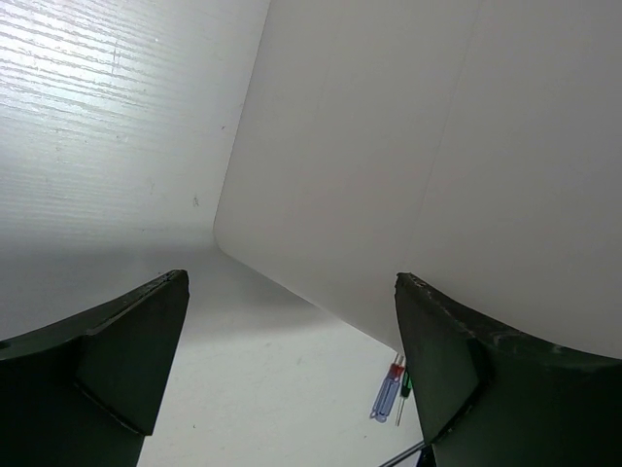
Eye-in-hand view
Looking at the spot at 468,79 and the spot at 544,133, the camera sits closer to the spot at 544,133.
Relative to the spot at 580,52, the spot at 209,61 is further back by 118mm.
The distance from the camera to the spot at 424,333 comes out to 112mm.
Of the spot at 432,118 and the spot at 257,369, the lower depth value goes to the spot at 432,118.
